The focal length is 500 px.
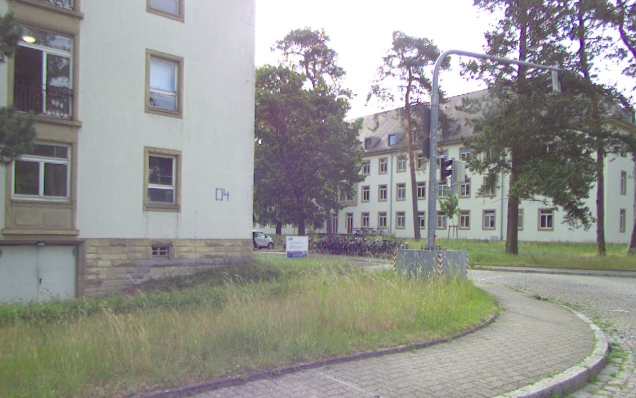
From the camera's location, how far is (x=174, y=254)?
1830 centimetres

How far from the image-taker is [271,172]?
33403 mm

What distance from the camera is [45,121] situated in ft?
50.3

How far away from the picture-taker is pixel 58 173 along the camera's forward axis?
18198 millimetres

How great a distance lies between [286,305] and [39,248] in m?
11.9

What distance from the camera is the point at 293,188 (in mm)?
35003

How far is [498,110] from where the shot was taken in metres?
27.4

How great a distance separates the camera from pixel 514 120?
2642 cm

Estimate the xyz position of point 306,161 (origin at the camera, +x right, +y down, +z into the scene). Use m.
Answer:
(-0.85, -2.33, 32.75)

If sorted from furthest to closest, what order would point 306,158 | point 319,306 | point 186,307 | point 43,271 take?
point 306,158, point 43,271, point 186,307, point 319,306

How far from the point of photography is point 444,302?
8.45 meters

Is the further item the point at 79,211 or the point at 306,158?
the point at 306,158

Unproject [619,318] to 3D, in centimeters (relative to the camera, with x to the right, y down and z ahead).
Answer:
(591, 228, 1044)

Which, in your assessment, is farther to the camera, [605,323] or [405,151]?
[405,151]

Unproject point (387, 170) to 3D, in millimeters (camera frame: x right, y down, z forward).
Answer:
(8868, -3505, 67102)

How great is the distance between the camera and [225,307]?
278 inches

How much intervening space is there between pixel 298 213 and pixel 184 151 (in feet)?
58.2

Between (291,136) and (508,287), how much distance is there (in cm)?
2055

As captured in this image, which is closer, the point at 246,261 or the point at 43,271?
the point at 43,271

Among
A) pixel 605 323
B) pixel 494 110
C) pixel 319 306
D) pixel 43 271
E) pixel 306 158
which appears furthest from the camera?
pixel 306 158

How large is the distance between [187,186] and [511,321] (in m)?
13.4

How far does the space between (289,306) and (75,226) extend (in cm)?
1105

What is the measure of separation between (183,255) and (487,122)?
2080cm
